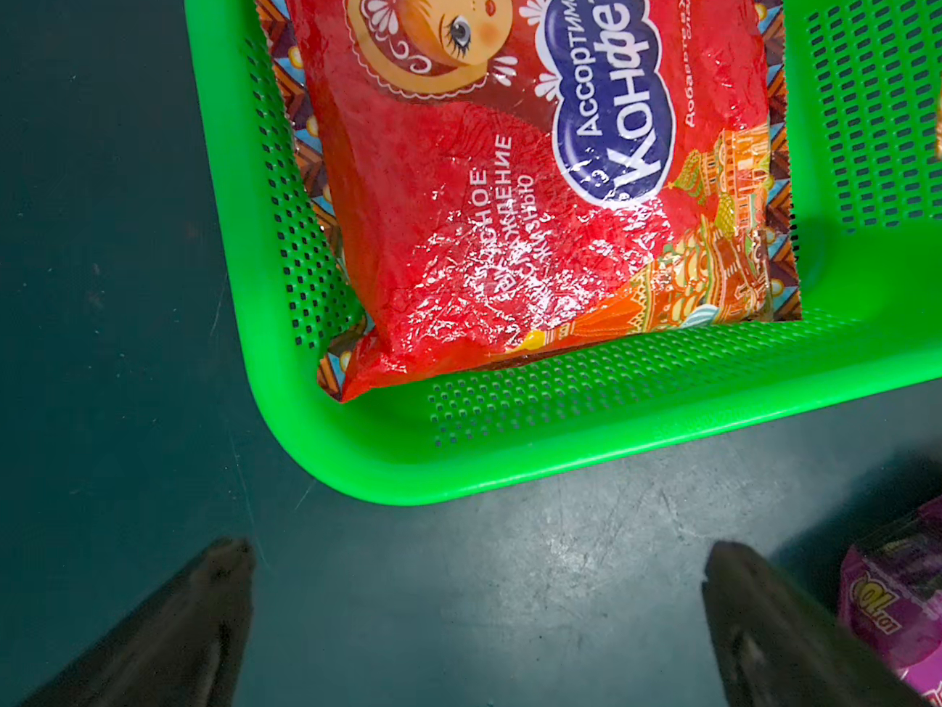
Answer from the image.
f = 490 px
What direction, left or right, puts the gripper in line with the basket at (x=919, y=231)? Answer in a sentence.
In the photo, the basket is found to the right of the gripper.
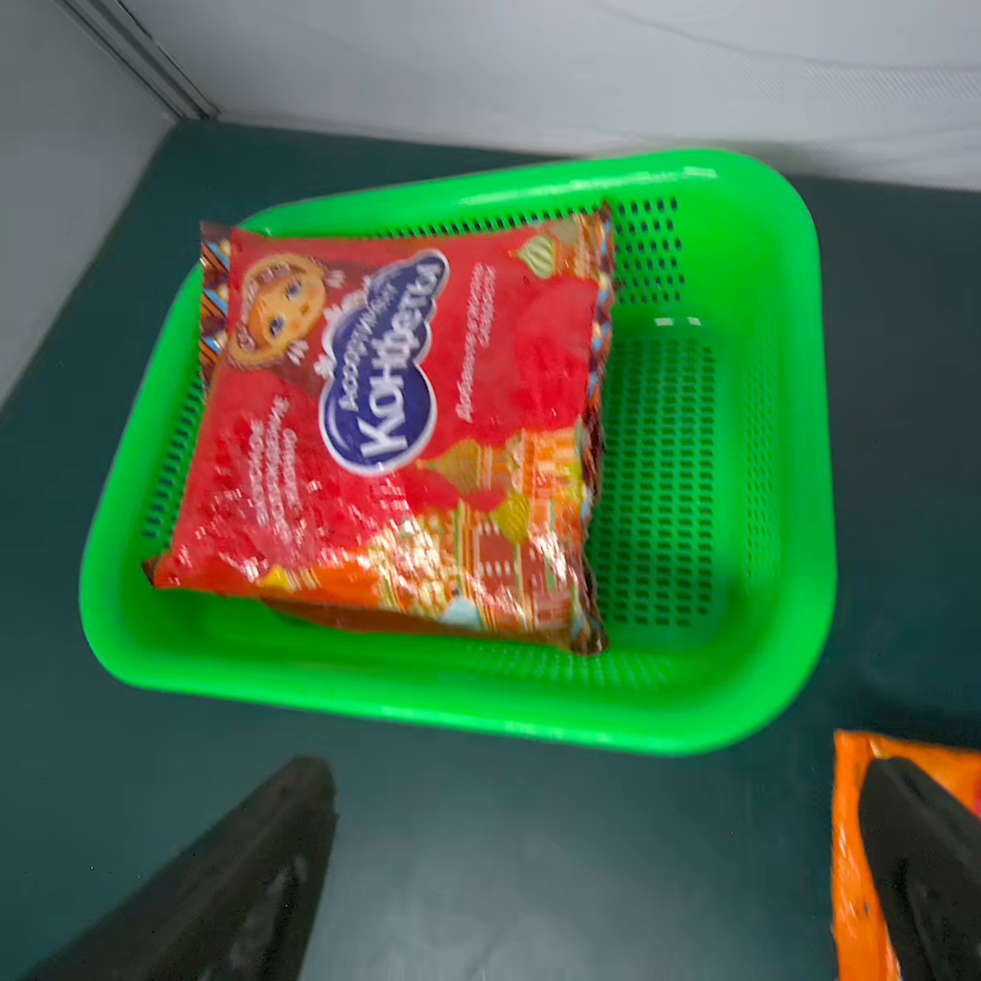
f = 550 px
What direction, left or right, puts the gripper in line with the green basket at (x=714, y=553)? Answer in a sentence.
In the photo, the green basket is found to the right of the gripper.
